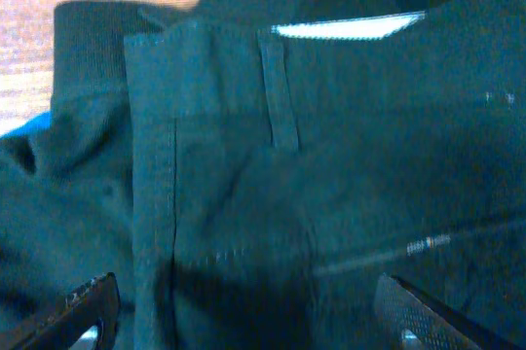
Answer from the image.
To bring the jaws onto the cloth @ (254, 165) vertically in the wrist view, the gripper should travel 0.8 inches up.
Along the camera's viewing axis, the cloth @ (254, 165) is 5.1 inches out.
